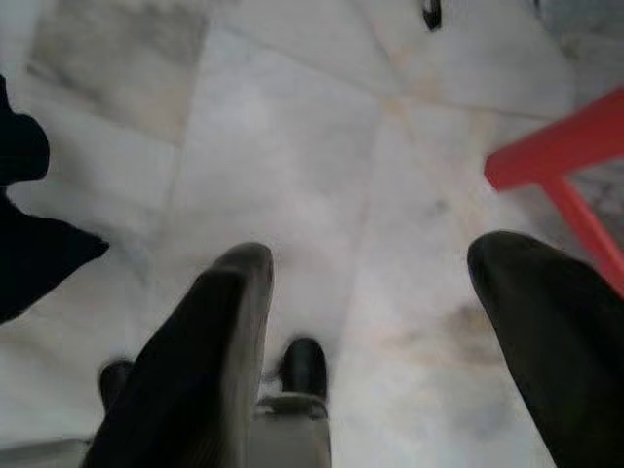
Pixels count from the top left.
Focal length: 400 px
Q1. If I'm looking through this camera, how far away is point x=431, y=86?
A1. Approximately 644 millimeters

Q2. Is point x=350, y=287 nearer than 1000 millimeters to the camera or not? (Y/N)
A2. Y

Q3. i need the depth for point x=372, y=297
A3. Approximately 621 millimeters

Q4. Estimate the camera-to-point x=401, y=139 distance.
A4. Approximately 638 millimeters

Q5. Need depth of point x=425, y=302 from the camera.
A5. Approximately 615 millimeters

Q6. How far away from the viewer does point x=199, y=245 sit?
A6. Approximately 636 millimeters

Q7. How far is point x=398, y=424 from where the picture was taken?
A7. Approximately 613 millimeters

